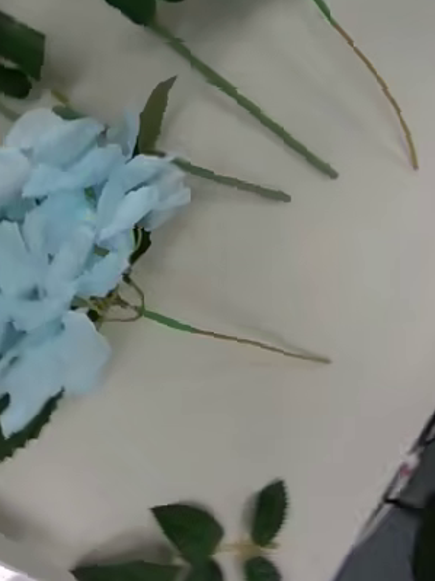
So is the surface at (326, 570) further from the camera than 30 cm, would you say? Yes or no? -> Yes.
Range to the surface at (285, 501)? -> 42.9 cm.
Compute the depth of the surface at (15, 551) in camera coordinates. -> 31.5 cm.
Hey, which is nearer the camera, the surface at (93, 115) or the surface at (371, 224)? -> The surface at (93, 115).
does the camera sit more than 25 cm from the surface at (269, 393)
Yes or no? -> Yes.
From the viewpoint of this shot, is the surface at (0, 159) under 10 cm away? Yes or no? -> No.
